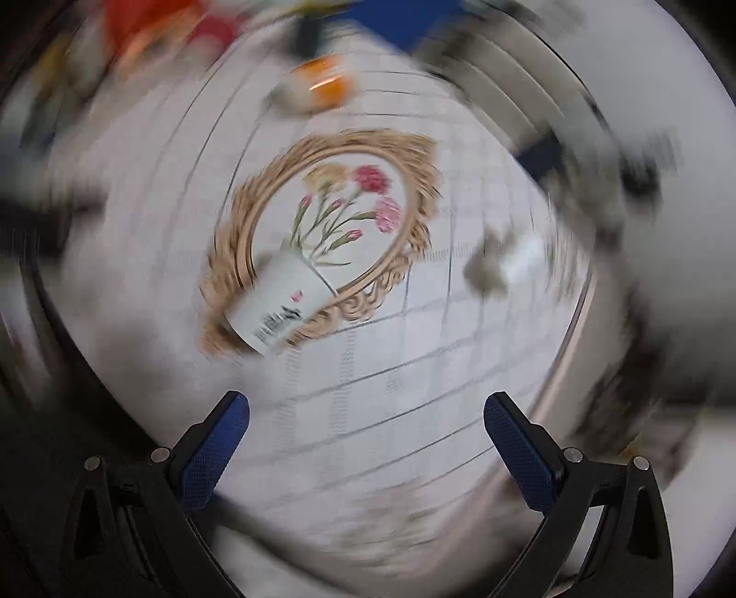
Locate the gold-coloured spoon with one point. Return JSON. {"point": null}
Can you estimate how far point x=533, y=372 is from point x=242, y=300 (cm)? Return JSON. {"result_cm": 43.2}
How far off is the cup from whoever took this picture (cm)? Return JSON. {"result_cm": 23.3}
